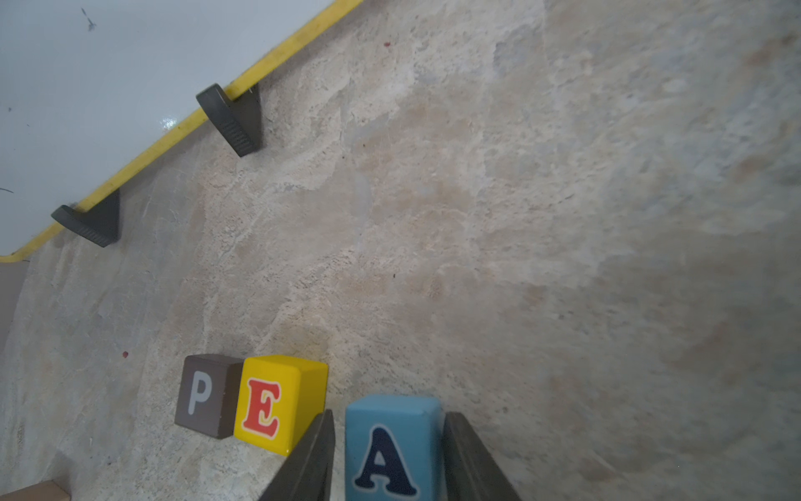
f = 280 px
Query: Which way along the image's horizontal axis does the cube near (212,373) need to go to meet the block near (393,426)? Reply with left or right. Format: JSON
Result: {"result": "right"}
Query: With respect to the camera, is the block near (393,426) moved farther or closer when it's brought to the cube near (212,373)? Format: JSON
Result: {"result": "farther"}
